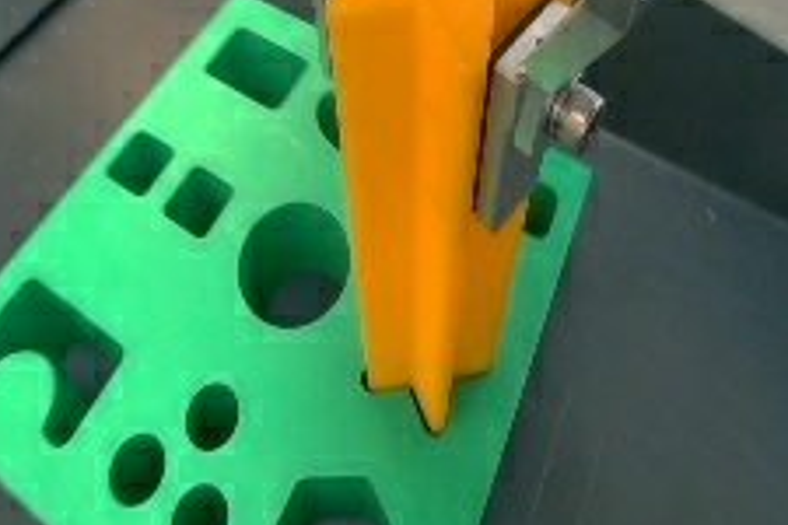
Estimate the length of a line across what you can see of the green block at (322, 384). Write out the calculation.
Physical span: about 23.0 cm
Edges: (32, 235), (493, 472)
Span in pixels = sqrt((493 - 32)^2 + (472 - 235)^2) = 518 px
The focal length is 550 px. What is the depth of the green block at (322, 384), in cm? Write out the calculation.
Depth = focal length * physical span / span in pixels = 550 * 23.0 / 518 = 24.4 cm
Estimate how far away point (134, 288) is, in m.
0.252
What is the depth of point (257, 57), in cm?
33.3
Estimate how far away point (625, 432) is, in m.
0.277
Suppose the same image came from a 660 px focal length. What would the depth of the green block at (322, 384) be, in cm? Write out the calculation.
Depth = focal length * physical span / span in pixels = 660 * 23.0 / 518 = 29.3 cm
